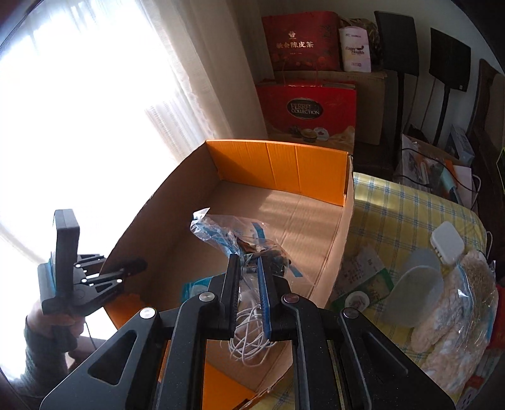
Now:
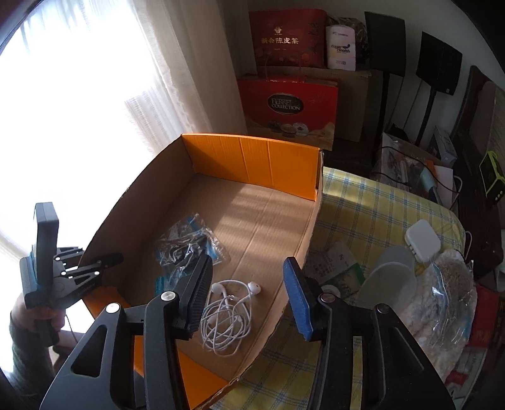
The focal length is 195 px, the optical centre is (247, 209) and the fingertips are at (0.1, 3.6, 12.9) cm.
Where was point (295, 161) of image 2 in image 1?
[323, 166]
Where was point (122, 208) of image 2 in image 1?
[145, 216]
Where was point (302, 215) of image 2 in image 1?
[331, 221]
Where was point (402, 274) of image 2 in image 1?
[430, 277]
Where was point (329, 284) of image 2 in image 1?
[359, 290]
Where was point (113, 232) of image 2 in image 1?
[136, 240]
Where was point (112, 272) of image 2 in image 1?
[135, 280]
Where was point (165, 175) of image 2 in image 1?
[189, 182]
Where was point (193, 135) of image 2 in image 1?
[218, 141]
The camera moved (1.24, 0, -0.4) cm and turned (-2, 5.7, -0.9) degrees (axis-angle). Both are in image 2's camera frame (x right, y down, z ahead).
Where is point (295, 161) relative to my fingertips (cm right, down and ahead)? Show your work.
Same point in image 1: (323, 166)
Lens distortion: small
Without the rotation = (323, 166) rotated by (2, -5.7, 0.9) degrees = (303, 161)
Parallax in x = 303 - 295 = 8 px, too small to triangulate
Depth by eye ~ 24.4 cm
Right of the camera ~ 6.3 cm
Down from the camera ~ -6.2 cm
Offset = (right, down, depth) - fingertips = (6.3, -6.2, 24.4) - (0.1, 3.6, 12.9) = (6.2, -9.8, 11.5) cm
Between the fingers? no
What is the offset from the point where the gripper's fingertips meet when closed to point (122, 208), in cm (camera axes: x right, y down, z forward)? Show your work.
Same point in image 1: (145, 216)
Lens distortion: too large to triangulate
Depth by eye ~ 25.2 cm
Right of the camera ~ -19.0 cm
Down from the camera ~ 0.0 cm
Offset = (right, down, depth) - fingertips = (-19.0, 0.0, 25.2) - (0.1, 3.6, 12.9) = (-19.1, -3.6, 12.3) cm
Between the fingers? no
